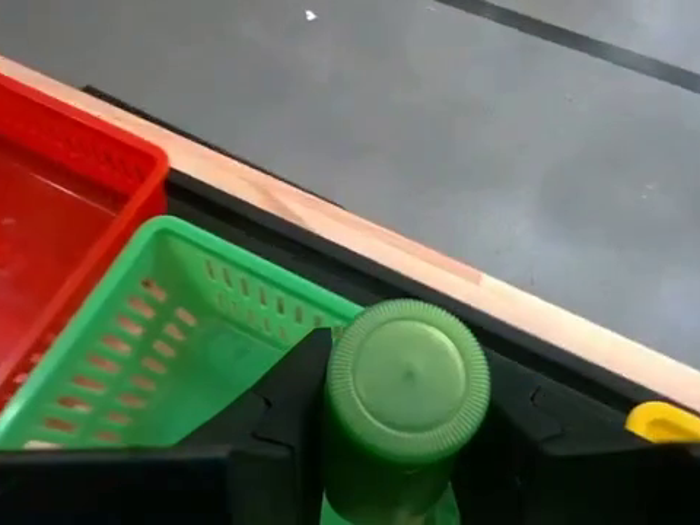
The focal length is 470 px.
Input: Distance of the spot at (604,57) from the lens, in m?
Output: About 1.397 metres.
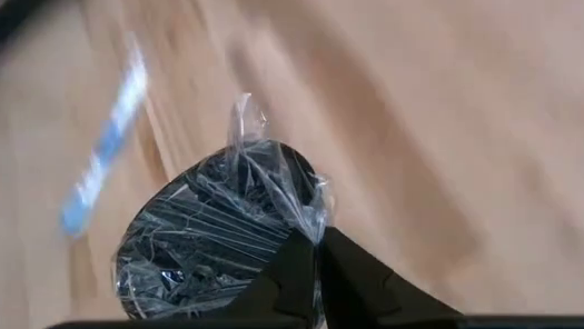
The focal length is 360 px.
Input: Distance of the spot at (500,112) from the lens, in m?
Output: About 0.205 metres.
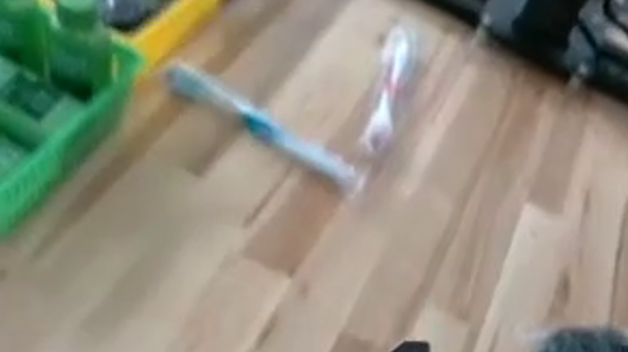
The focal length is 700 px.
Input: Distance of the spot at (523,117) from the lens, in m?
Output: About 0.649 metres.
